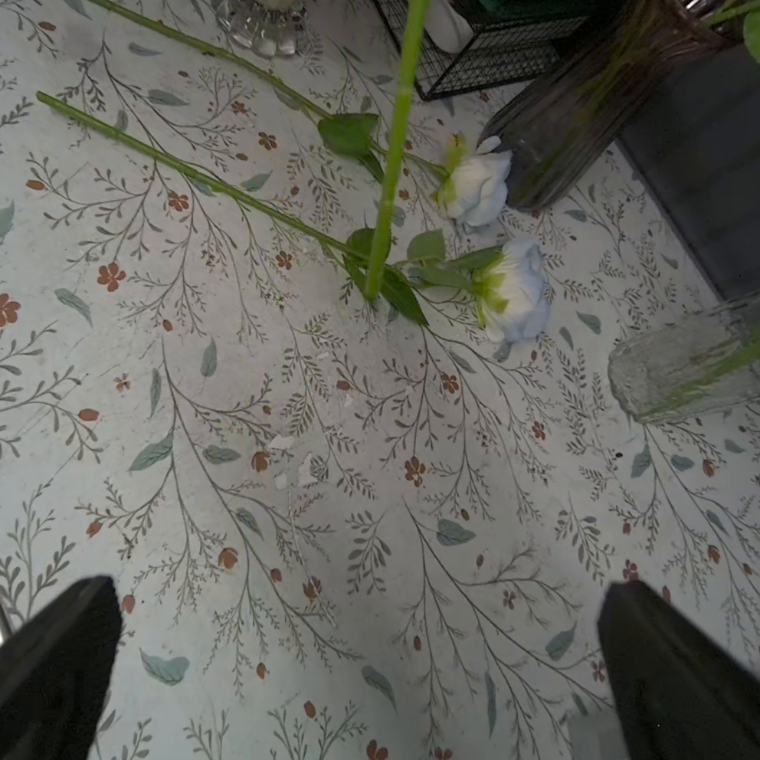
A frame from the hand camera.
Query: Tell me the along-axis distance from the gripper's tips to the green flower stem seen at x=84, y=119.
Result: 32.1 centimeters
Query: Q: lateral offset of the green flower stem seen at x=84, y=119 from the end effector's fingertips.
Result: Left: 20.3 centimeters
